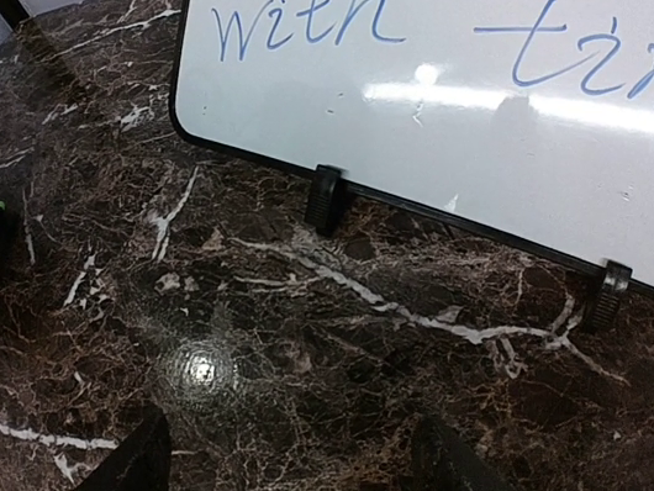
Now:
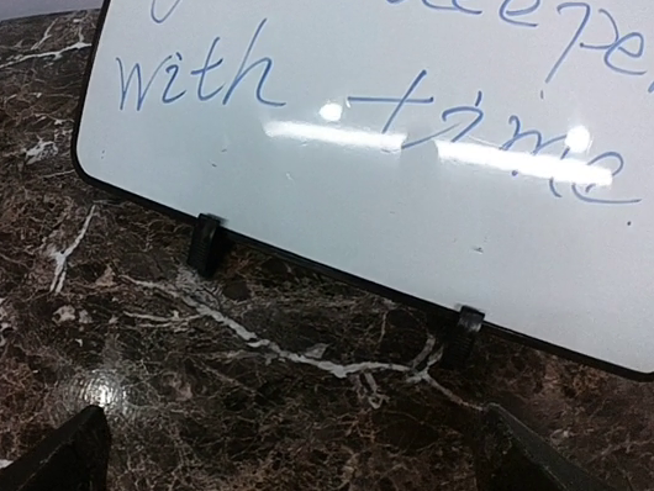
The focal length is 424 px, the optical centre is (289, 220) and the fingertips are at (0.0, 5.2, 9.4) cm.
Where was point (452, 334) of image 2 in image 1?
[597, 293]
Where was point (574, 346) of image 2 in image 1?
out of view
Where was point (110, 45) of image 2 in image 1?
out of view
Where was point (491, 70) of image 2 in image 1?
out of view
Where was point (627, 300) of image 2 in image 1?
out of view
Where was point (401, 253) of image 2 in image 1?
[542, 200]
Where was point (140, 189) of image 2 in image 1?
[246, 143]
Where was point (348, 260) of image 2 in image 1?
[482, 211]
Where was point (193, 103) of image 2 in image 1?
[301, 46]
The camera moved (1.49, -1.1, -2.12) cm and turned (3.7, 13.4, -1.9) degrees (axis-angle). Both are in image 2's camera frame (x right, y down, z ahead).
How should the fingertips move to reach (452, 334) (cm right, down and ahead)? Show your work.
In image 1: (597, 293)
Lens distortion: too large to triangulate
Estimated depth ~ 19.8 cm
Right of the camera ~ 8.2 cm
Down from the camera ~ 5.7 cm
Offset = (right, down, depth) - fingertips = (8.2, 5.7, 19.8) - (0.0, 5.2, 9.4) = (8.2, 0.5, 10.4) cm
If I closed now, would that point be between the fingertips? no
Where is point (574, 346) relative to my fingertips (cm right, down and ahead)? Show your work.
In image 1: out of view, so can't triangulate
Estimated depth ~ 18.7 cm
Right of the camera ~ 15.4 cm
Down from the camera ~ 6.8 cm
Offset = (right, down, depth) - fingertips = (15.4, 6.8, 18.7) - (0.0, 5.2, 9.4) = (15.4, 1.6, 9.3) cm
If I closed now, would that point be between the fingertips? no
